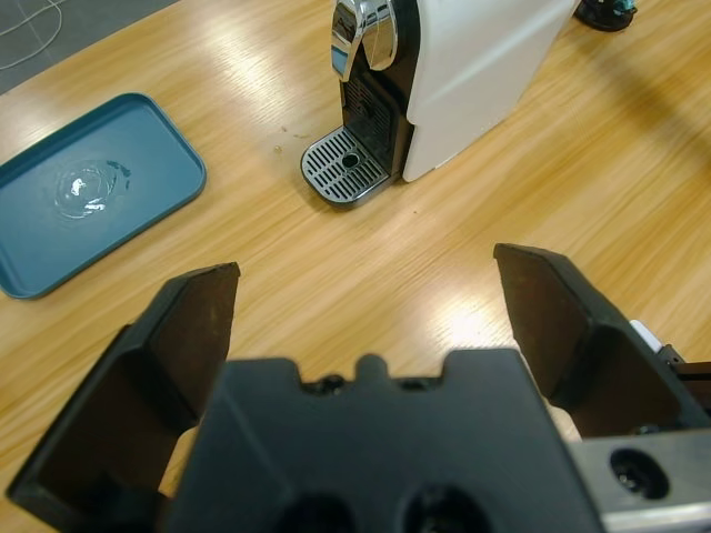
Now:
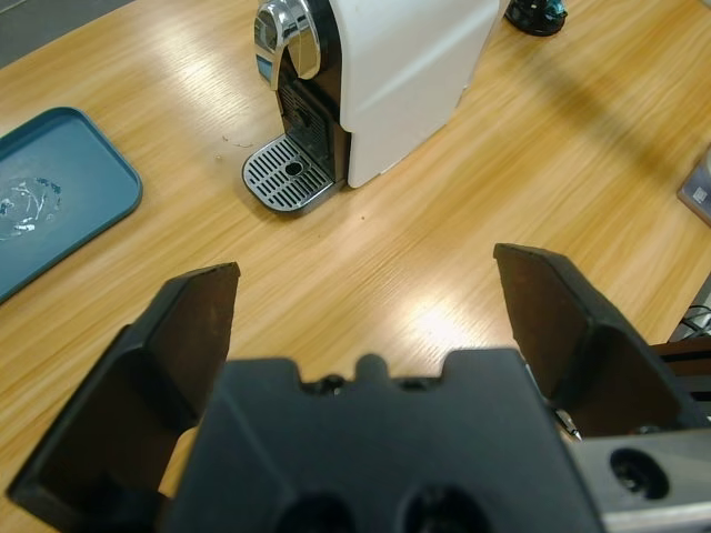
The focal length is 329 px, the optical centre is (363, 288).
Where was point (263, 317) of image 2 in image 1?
[314, 305]
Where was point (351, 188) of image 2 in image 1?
[405, 181]
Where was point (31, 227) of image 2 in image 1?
[102, 206]
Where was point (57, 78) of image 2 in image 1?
[127, 64]
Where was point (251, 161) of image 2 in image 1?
[310, 152]
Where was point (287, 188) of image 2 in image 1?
[343, 180]
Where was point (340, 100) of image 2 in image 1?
[410, 92]
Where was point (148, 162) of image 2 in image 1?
[211, 150]
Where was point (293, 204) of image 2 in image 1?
[349, 196]
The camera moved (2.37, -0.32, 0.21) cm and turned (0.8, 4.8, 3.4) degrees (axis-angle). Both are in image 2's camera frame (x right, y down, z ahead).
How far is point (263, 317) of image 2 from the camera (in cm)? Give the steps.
In image 1: (314, 305)
Lens distortion: small
Corrected for the turn = (314, 305) rotated by (-0.8, -4.8, -3.4) degrees = (287, 314)
Disparity in x = 287 - 263 = 24 px
Pixels from centre = 287 - 363 = -76 px
Depth = (focal length * move right - pixels from centre * move ahead) / disparity = (329 * 2.37 - (-76) * 0.21) / 24 = (779.73 - (-15.96)) / 24 = 795.69 / 24 = 33.2 cm
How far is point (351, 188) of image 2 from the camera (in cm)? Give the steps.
In image 1: (405, 181)
Lens distortion: small
Corrected for the turn = (405, 181) rotated by (-0.8, -4.8, -3.4) degrees = (371, 185)
Disparity in x = 371 - 351 = 20 px
Pixels from centre = 371 - 363 = 8 px
Depth = (focal length * move right - pixels from centre * move ahead) / disparity = (329 * 2.37 - 8 * 0.21) / 20 = (779.73 - 1.68) / 20 = 778.05 / 20 = 38.9 cm
